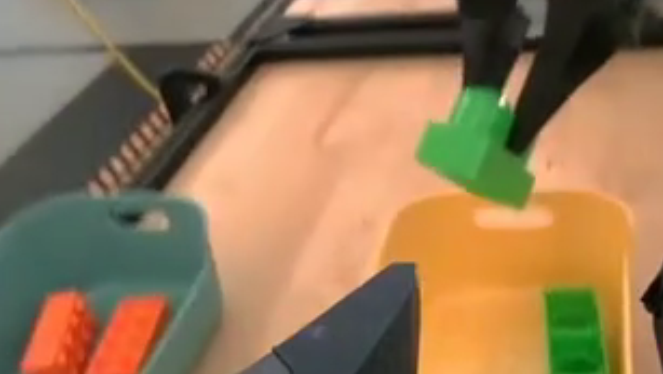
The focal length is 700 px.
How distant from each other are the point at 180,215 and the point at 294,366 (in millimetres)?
431

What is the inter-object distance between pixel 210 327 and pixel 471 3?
0.286 meters

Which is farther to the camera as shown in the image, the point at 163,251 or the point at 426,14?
the point at 426,14

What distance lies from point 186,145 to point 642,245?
423mm

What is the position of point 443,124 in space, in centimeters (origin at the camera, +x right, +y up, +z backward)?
(5.1, 2.8, -31.2)

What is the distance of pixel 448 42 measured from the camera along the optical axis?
2.375 ft

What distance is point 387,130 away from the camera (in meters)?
0.645

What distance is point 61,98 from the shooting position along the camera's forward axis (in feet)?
9.496

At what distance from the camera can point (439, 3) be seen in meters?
0.815

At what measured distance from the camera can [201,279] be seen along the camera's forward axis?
466 mm

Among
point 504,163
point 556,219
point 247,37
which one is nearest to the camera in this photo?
point 504,163

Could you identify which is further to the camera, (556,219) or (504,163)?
(556,219)

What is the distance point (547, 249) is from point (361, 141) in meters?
0.257

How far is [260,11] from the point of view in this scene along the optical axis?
3.218m

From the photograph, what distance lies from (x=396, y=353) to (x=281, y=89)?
676 millimetres

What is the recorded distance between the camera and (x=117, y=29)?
11.158ft

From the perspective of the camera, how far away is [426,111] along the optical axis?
2.155ft

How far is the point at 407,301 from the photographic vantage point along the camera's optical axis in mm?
93

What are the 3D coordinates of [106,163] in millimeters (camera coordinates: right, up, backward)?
(-700, 77, -2426)

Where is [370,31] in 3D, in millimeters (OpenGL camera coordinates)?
(46, 173, -785)

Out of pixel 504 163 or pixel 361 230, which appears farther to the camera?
pixel 361 230

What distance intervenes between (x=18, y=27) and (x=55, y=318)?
3489 millimetres

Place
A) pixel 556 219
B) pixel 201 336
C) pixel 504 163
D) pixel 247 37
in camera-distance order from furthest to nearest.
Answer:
pixel 247 37 > pixel 201 336 > pixel 556 219 > pixel 504 163
